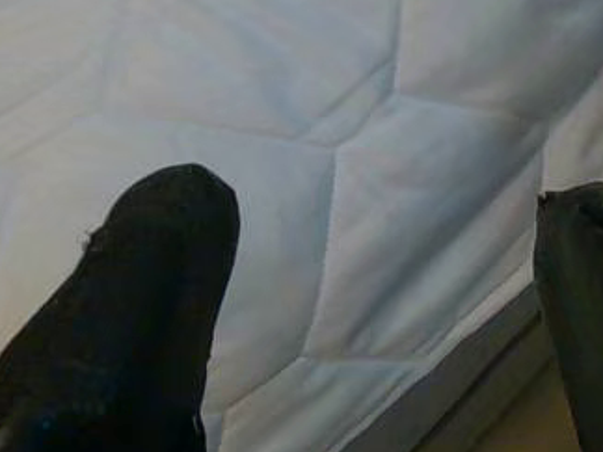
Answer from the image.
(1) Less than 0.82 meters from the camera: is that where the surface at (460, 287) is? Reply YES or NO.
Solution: YES
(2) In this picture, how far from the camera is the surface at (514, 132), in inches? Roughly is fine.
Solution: 13 inches
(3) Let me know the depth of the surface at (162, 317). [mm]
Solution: 74 millimeters
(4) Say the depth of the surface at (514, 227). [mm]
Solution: 343 millimeters
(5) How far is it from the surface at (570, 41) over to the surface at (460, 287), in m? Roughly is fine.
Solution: 0.12 meters
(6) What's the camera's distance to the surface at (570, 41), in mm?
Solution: 324 millimeters
